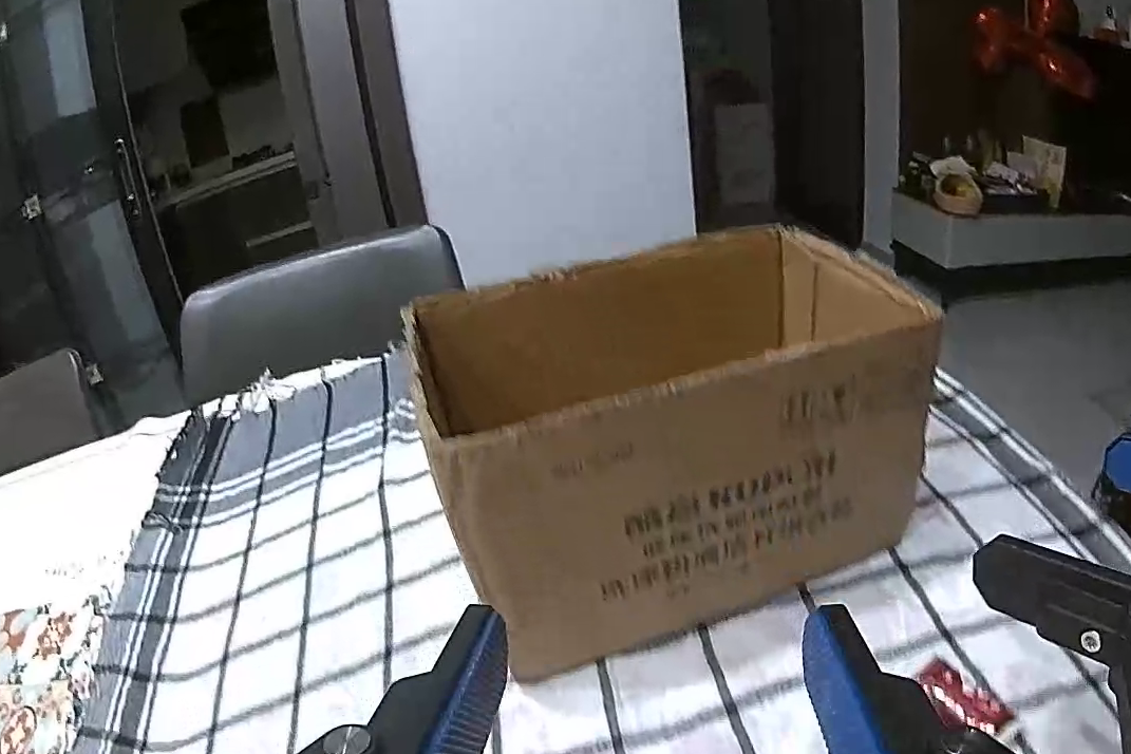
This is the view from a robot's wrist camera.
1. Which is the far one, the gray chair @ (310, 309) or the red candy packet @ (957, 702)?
gray chair
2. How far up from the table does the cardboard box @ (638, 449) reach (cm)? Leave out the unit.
15.1
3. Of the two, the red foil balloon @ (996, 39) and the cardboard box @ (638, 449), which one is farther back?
red foil balloon
